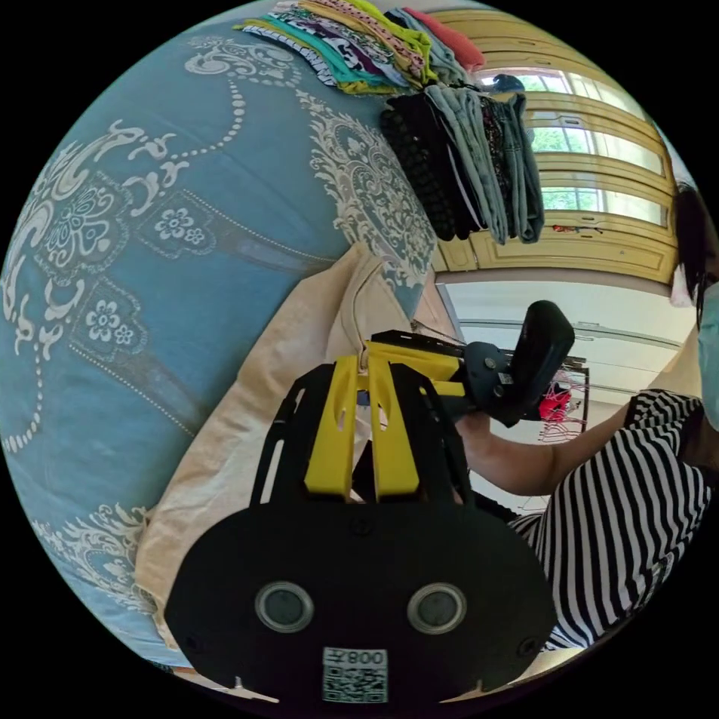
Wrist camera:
The spot at x=216, y=293 appears at a camera distance of 19.1 centimeters.
Of the spot at x=265, y=222 and the spot at x=294, y=244, the one with the larger depth is the spot at x=294, y=244.
Between the spot at x=259, y=255 and the spot at x=382, y=315, the object deeper in the scene is the spot at x=382, y=315.
